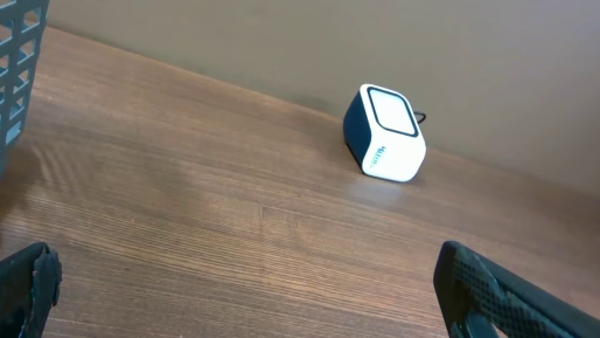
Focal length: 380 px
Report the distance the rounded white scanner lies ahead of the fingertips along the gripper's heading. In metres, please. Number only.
0.370
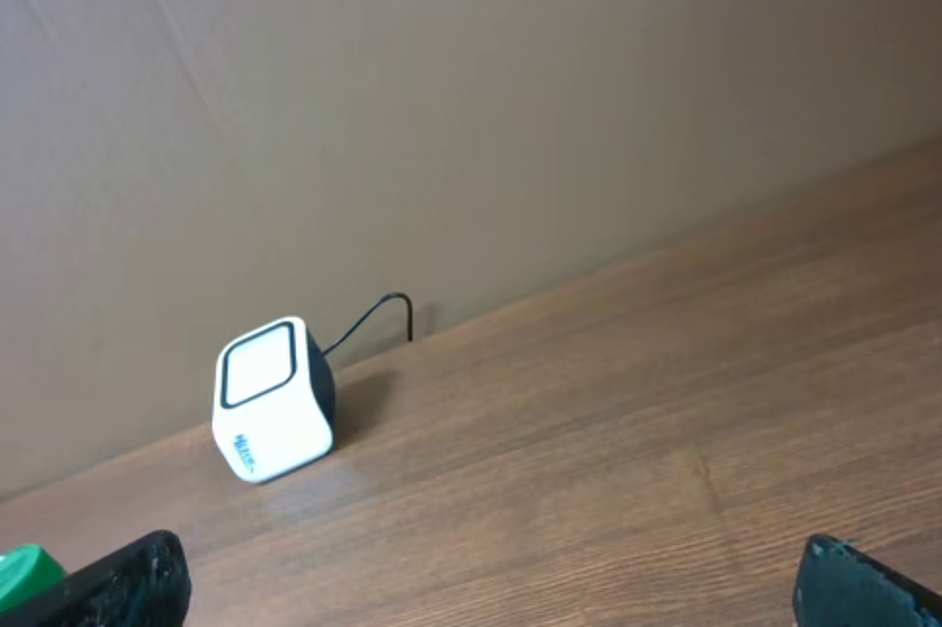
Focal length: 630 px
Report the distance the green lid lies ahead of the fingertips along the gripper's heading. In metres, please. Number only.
0.208
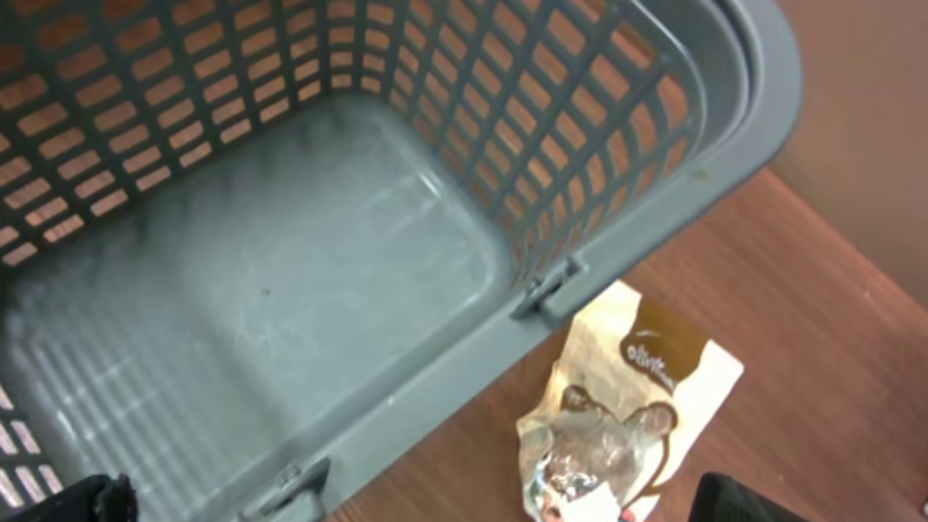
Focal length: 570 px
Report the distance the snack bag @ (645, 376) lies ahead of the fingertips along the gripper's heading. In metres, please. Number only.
0.295
